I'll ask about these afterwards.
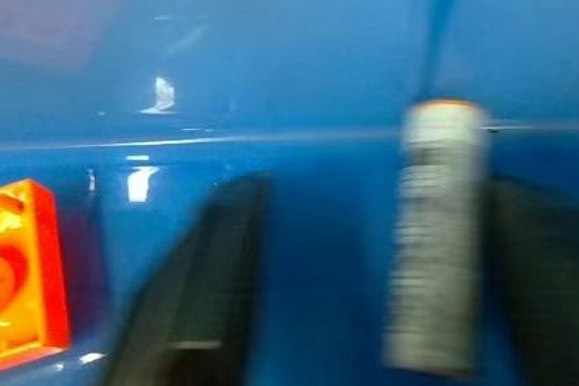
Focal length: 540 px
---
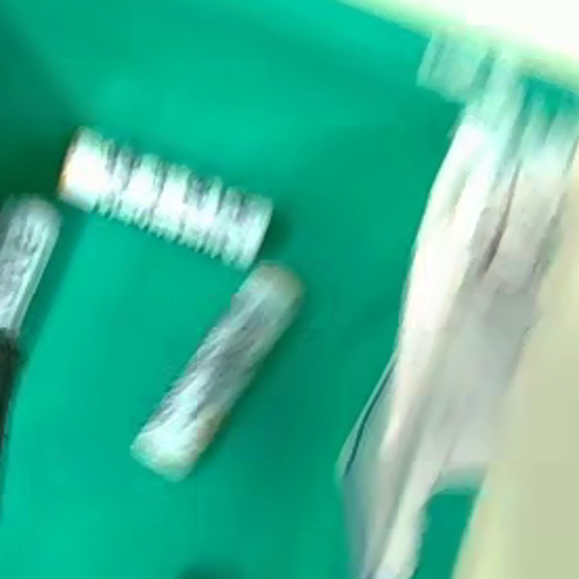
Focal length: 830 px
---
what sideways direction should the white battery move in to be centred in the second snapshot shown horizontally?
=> right
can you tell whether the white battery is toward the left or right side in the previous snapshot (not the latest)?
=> right
